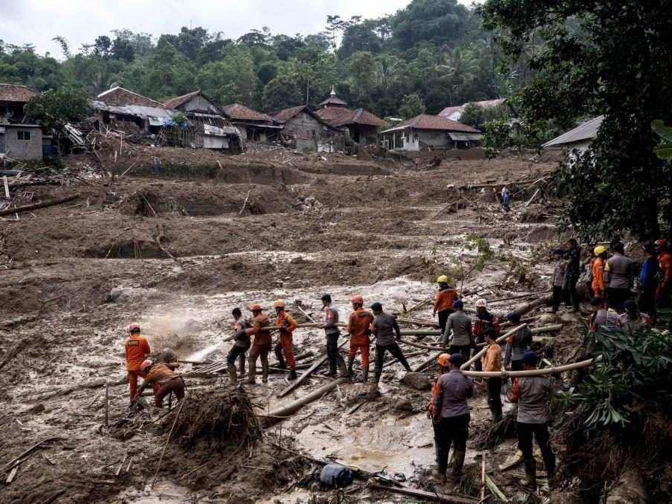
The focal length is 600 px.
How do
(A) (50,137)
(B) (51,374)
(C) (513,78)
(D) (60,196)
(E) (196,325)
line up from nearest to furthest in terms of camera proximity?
(B) (51,374) → (E) (196,325) → (D) (60,196) → (A) (50,137) → (C) (513,78)

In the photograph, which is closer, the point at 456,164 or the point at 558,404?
the point at 558,404

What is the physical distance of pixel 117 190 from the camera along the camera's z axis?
87.7ft

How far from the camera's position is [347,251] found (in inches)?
852

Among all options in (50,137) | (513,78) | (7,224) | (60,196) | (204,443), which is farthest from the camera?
(513,78)

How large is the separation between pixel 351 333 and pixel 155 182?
20.6 m

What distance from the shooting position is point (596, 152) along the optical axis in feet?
38.6

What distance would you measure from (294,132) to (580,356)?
4148 cm

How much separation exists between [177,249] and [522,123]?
1322cm

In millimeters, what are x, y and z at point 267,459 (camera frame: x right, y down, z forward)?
(-960, 2899, 8429)

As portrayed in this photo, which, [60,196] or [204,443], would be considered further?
[60,196]

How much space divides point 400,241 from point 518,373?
1481 centimetres

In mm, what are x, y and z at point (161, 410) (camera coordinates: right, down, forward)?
(-2931, 2662, 10124)

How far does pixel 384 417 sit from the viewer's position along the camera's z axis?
32.0ft

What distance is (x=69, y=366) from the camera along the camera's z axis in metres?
13.1

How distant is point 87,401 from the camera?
11.2m

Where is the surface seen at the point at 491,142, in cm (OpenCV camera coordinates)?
(327, -230, 1265)

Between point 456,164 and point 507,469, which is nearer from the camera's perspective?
point 507,469

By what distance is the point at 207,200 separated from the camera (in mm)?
27920

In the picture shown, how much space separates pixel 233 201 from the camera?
2833 centimetres

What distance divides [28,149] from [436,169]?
24026 millimetres

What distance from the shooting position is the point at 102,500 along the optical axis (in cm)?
788

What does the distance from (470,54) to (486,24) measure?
60.2 metres
